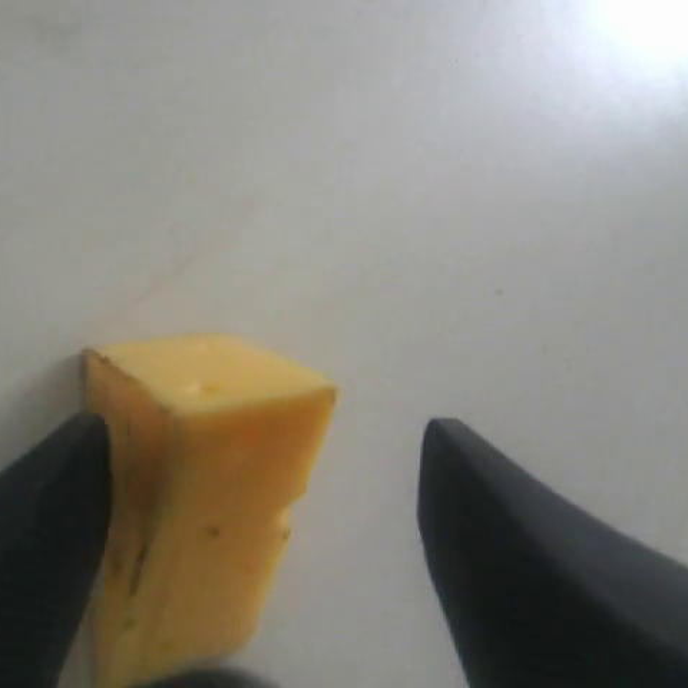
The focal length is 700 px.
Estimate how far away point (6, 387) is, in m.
0.15
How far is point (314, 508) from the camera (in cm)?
17.5
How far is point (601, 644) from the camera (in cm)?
6.6
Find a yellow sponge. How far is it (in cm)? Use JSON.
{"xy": [209, 488], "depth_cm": 12.1}
